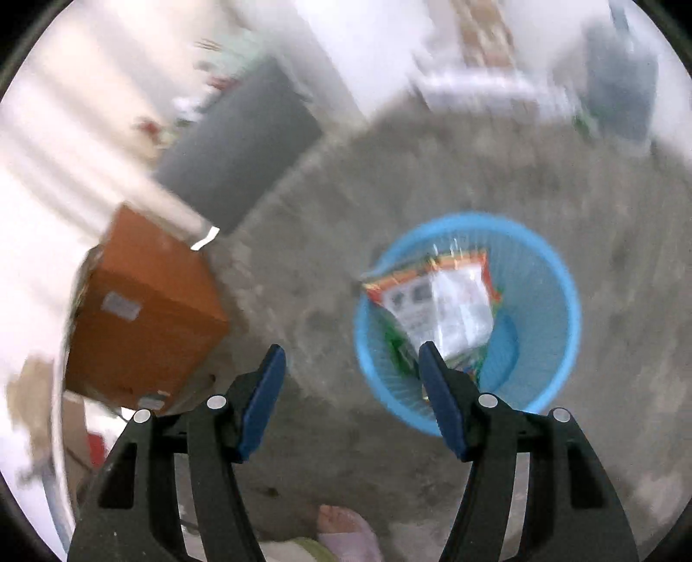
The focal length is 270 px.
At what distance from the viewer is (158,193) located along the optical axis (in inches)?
27.94

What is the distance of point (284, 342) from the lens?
639 mm

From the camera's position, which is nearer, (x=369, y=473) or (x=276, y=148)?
(x=369, y=473)

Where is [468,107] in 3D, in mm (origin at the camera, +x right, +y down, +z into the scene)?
(429, -649, 765)

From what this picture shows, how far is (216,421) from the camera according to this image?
0.06 m

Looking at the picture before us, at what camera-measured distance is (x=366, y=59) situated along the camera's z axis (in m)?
0.68

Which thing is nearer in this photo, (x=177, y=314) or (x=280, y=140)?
(x=177, y=314)

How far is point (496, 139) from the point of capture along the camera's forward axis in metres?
0.67

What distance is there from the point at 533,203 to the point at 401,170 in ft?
1.31

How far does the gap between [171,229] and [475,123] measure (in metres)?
1.17

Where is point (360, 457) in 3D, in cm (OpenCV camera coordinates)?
(1.4, 38.2, 47.9)

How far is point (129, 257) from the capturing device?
1.391 ft

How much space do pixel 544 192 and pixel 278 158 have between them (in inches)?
33.32

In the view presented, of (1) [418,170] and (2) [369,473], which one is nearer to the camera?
(2) [369,473]

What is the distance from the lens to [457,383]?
0.08m

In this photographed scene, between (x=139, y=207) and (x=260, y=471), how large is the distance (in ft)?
3.04

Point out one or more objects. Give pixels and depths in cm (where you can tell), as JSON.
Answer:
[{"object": "blue bin", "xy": [558, 277]}, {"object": "snack wrapper", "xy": [446, 298]}, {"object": "orange cardboard box", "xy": [143, 307], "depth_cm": 44.6}]

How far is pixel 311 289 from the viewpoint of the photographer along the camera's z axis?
2.232 feet
